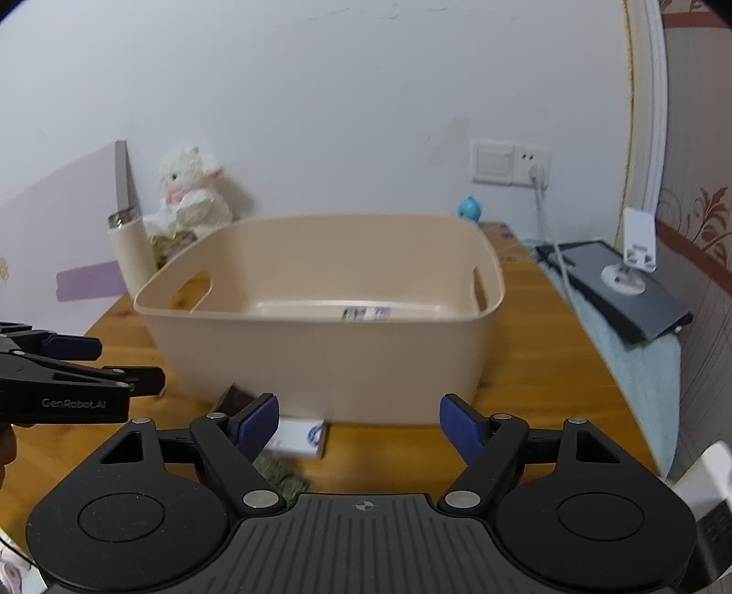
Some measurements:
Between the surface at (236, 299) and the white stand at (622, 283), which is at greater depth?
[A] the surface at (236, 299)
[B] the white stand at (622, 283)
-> B
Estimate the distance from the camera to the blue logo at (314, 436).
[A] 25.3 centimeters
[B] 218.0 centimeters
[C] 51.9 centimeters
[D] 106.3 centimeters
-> A
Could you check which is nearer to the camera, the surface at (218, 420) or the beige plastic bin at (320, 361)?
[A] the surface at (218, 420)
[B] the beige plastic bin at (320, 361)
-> A
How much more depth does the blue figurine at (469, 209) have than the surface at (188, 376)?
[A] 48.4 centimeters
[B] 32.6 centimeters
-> B
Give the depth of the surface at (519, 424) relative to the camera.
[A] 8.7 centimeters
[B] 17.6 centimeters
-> A
